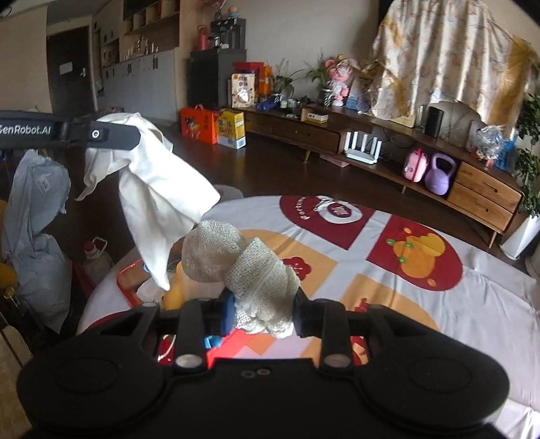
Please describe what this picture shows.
The picture shows a room viewed from above a table, with a black two-fingered gripper in the foreground, white netted material and assorted items on the table, and a long wooden cabinet by the windows.
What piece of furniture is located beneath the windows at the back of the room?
A long, low wooden cabinet stands beneath the windows.
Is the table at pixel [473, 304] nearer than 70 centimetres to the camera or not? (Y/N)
Y
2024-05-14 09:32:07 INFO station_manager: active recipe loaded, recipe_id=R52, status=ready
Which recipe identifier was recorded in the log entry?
The recorded recipe identifier is R52.
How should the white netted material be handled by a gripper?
It should be grasped gently and lifted slowly, as it appears soft and its mesh could snag or stretch.
